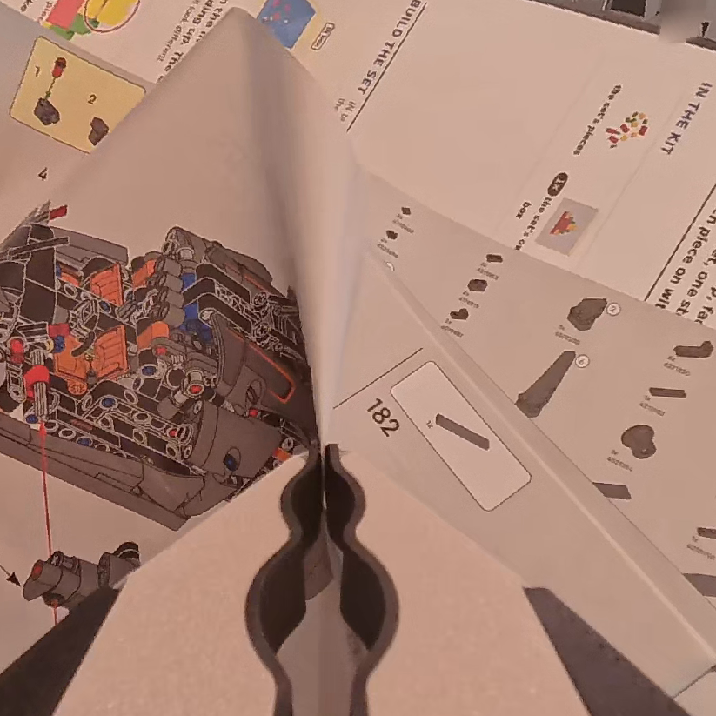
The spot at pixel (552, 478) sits 22cm from the camera.
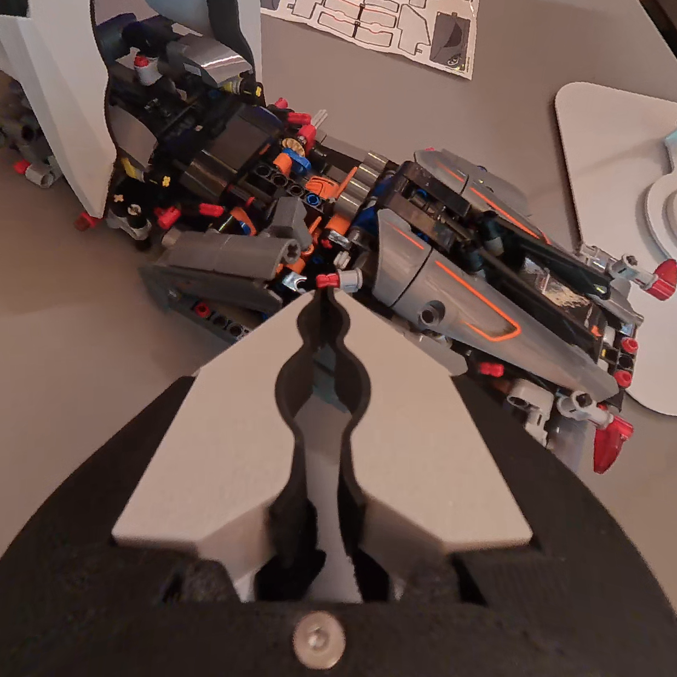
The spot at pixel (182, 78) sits 19cm from the camera.
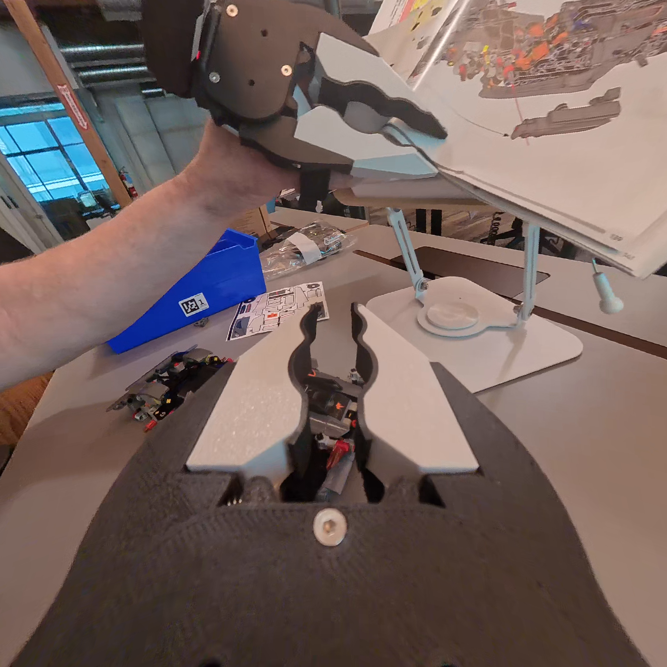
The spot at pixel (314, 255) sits 61cm from the camera.
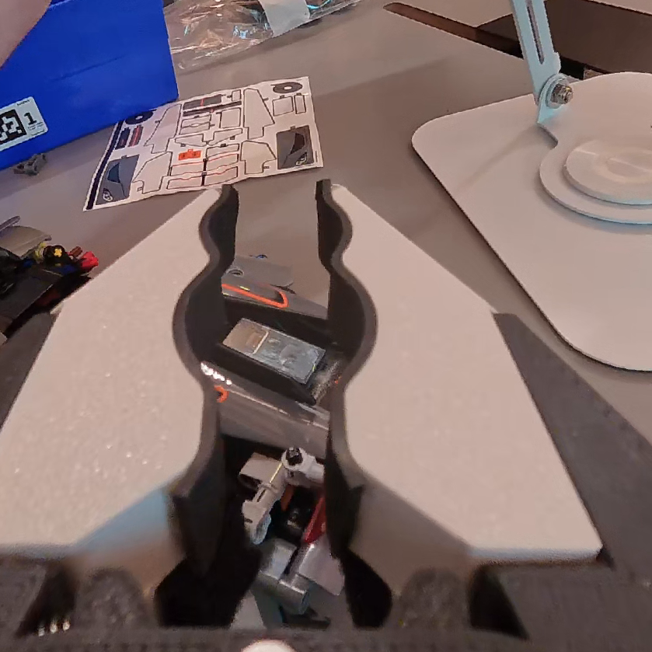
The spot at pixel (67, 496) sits 7cm from the camera.
